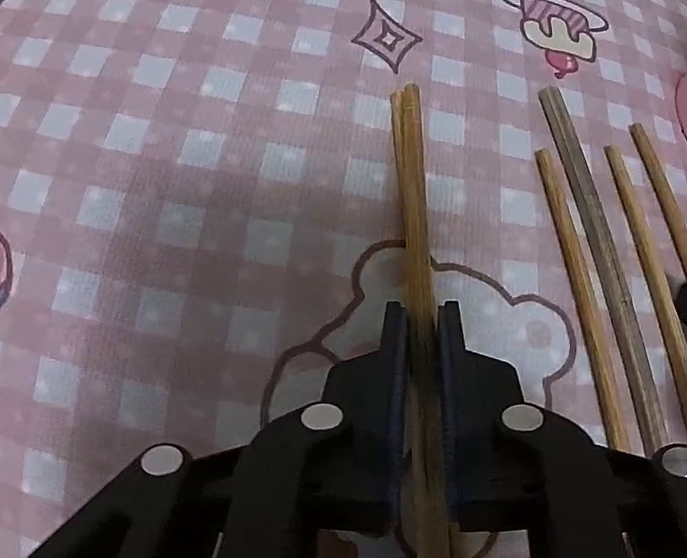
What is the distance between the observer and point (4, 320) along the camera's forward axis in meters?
0.12

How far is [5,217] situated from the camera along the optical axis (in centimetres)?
12.4

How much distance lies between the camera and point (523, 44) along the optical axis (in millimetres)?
176

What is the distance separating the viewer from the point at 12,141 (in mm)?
131

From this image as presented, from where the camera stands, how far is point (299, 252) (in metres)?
0.14

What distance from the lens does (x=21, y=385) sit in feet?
0.37

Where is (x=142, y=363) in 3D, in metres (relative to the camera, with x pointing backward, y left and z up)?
(-0.121, 0.050, -0.022)

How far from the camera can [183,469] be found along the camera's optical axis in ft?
0.24

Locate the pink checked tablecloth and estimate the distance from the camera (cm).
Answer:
[101,142], 13.6 cm

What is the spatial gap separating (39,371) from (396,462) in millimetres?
93

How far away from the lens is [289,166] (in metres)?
0.14

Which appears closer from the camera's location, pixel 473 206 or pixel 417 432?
pixel 417 432

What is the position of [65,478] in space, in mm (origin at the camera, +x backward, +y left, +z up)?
(-109, 70, -52)

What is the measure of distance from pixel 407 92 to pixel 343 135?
0.088 feet

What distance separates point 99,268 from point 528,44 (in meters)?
0.17

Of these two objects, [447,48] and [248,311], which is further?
[447,48]

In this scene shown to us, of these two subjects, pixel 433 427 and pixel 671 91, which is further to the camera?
pixel 671 91
